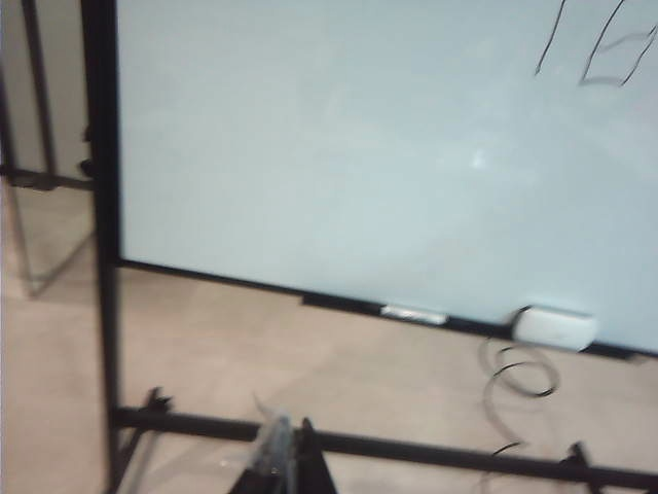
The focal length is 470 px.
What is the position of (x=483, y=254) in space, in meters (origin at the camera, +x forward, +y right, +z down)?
(0.738, 0.230, 0.010)

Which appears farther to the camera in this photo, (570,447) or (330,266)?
(570,447)

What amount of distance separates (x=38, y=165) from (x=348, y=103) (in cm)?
206.8

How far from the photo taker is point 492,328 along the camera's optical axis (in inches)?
31.50

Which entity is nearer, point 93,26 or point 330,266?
point 93,26

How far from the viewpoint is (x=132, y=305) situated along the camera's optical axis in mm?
1673

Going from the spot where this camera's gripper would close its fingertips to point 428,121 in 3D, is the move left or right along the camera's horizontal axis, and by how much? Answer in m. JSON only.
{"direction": "right", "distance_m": 0.131}

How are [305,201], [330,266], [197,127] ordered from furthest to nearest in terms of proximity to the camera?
[330,266]
[305,201]
[197,127]

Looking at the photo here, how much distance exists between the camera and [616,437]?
1581 mm

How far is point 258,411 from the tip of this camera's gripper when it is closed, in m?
1.395

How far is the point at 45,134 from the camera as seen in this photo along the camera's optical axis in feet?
6.798

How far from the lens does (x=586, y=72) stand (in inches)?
23.38

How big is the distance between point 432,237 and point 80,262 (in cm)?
158.2

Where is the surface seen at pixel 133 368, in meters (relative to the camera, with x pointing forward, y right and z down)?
(1.442, -0.629, 0.371)

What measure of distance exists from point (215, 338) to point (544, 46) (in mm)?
1358

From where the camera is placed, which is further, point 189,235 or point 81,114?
point 81,114

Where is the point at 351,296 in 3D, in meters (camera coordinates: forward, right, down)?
(0.783, 0.022, 0.082)

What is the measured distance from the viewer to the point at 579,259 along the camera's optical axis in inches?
29.14

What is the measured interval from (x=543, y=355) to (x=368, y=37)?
5.491ft

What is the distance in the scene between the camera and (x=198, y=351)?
1550mm

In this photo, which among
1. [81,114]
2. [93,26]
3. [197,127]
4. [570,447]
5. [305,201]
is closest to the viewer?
[93,26]

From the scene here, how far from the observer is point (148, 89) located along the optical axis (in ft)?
2.007

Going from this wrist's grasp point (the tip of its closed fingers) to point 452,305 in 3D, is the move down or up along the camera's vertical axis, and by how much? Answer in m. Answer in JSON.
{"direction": "down", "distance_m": 0.058}

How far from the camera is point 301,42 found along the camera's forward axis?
0.580 meters

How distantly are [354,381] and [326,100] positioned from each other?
1151 millimetres

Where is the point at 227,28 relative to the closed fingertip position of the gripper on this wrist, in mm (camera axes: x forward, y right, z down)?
(478, -125, -306)

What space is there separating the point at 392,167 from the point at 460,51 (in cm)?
16.9
